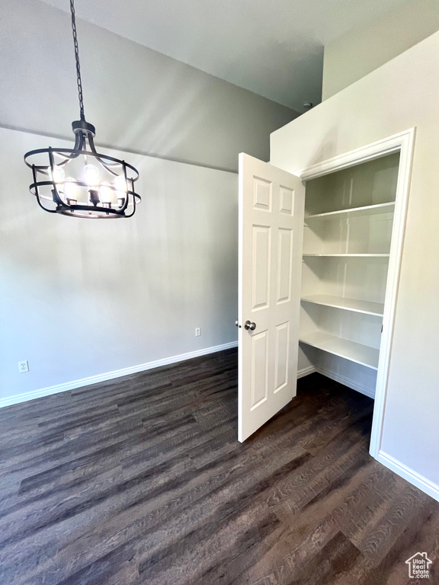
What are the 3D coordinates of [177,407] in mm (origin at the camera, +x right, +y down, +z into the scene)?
(-427, 1158, 2414)

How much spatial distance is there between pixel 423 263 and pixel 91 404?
3055 millimetres

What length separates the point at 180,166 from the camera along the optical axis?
9.93 feet

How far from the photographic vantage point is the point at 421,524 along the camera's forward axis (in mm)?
1372

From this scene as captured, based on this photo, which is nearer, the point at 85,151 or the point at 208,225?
the point at 85,151

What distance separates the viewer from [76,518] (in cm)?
142

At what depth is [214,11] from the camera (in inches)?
84.0

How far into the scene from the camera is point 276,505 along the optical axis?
147 cm

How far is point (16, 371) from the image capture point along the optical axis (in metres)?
2.46

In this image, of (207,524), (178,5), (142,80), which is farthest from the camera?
(142,80)

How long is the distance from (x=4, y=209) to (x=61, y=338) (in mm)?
1371

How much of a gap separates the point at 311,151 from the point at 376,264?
1.22 metres

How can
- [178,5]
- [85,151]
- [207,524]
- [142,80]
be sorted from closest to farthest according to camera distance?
[85,151] < [207,524] < [178,5] < [142,80]

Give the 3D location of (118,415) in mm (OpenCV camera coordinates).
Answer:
(-973, 1186, 2303)

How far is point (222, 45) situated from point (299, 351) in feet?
11.2

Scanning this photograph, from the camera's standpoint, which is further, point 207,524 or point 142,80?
point 142,80

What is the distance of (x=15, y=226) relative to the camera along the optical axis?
2295mm

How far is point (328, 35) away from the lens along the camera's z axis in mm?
2270

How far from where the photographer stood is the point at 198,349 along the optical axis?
11.7ft

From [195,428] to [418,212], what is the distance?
7.58 feet

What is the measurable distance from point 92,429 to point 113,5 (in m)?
3.73

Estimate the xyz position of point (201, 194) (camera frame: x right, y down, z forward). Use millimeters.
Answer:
(-244, -1332, 3252)

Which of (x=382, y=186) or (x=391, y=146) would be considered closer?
(x=391, y=146)
